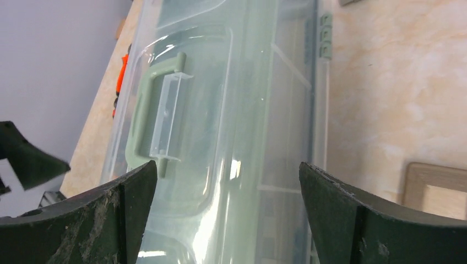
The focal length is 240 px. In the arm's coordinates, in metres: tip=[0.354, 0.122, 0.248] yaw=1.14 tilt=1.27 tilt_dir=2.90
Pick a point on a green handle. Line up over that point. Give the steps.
Green handle: at (142, 104)
Spot straight below the gripper: (239, 170)
Error right in the picture ≈ -0.101 m
Error up in the picture ≈ 0.071 m
Picture right, in the arm's axes = (cos(yaw), sin(yaw)) = (cos(1.14), sin(1.14)) = (0.418, 0.909)
Picture up, in the arm's axes = (-sin(yaw), cos(yaw)) = (-0.909, 0.418)
Move = error right × picture right + error up × picture up = -0.101 × (0.418, 0.909) + 0.071 × (-0.909, 0.418) = (-0.107, -0.062) m
Target = tip + move = (0.354, 0.122) + (-0.107, -0.062) = (0.247, 0.060) m
Length of the move = √((-0.107)² + (-0.062)²) = 0.124 m
Already lined up (within 0.02 m)? 0.124 ≥ 0.02, so no
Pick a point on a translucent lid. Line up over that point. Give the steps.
Translucent lid: at (242, 110)
Spot straight below the gripper: (239, 170)
Error right in the picture ≈ 0.003 m
Error up in the picture ≈ 0.044 m
Picture right, in the arm's axes = (cos(yaw), sin(yaw)) = (cos(1.14), sin(1.14)) = (0.418, 0.909)
Picture up, in the arm's axes = (-sin(yaw), cos(yaw)) = (-0.909, 0.418)
Move = error right × picture right + error up × picture up = 0.003 × (0.418, 0.909) + 0.044 × (-0.909, 0.418) = (-0.039, 0.021) m
Target = tip + move = (0.354, 0.122) + (-0.039, 0.021) = (0.315, 0.143) m
Length of the move = √((-0.039)² + 0.021²) = 0.044 m
Already lined up (within 0.02 m)? 0.044 ≥ 0.02, so no
